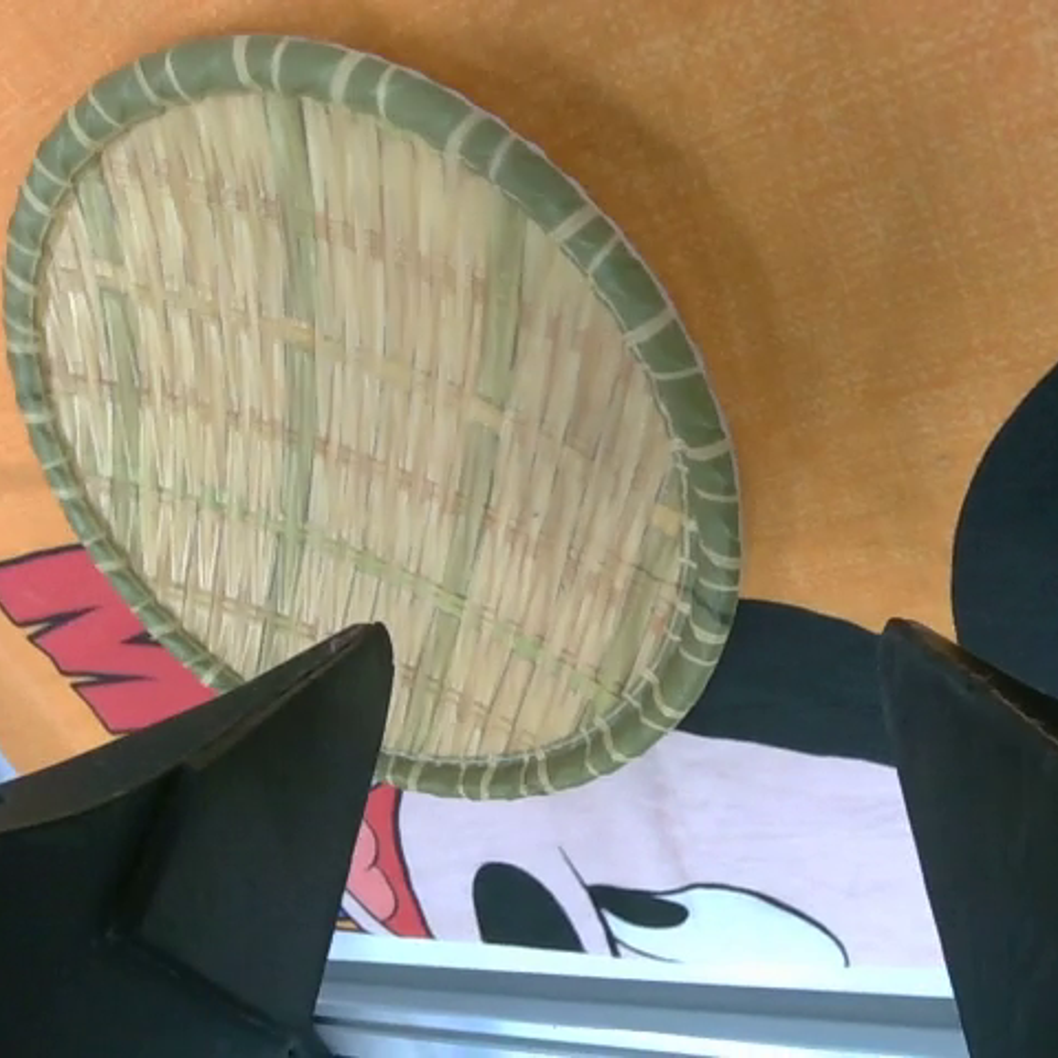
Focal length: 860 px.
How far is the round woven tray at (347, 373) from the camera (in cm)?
17.6
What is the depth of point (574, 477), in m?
0.185
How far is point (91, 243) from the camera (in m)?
0.185
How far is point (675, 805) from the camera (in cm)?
23.7
